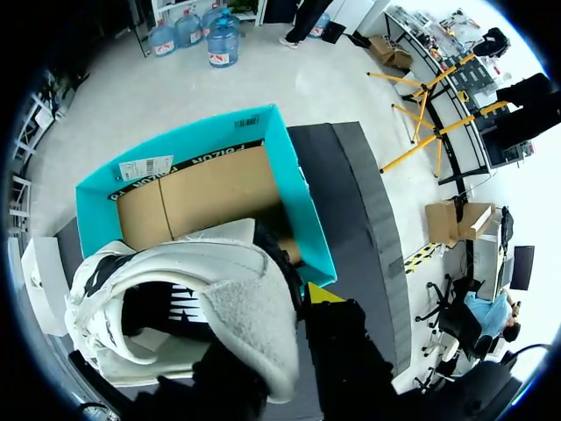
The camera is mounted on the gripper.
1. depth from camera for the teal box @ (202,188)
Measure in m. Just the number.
0.352
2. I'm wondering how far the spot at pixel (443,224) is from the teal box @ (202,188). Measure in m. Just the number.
1.875
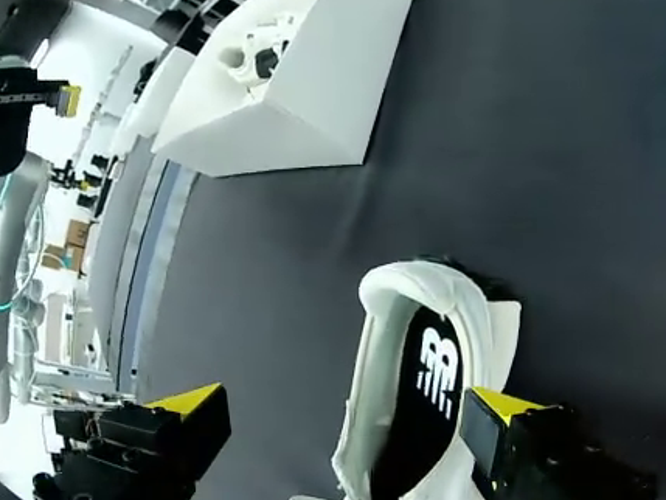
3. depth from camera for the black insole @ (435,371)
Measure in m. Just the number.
0.199
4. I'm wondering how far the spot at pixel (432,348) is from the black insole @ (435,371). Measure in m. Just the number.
0.016
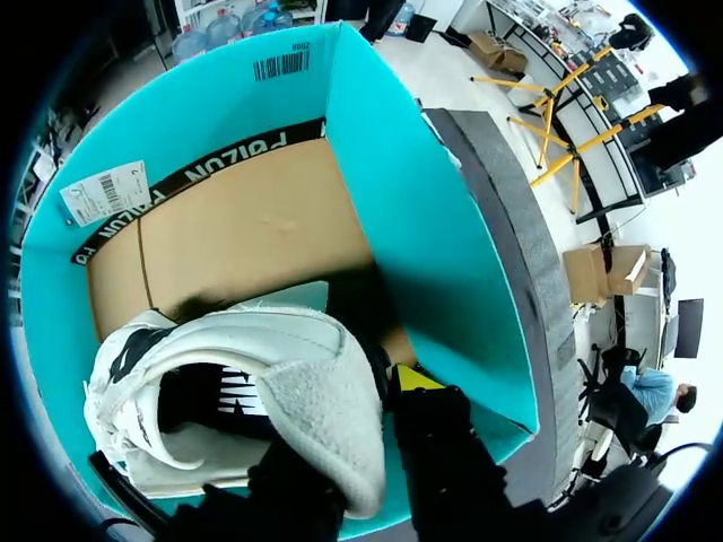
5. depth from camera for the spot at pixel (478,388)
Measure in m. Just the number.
0.128
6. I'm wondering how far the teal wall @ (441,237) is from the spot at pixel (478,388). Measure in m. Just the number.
0.096
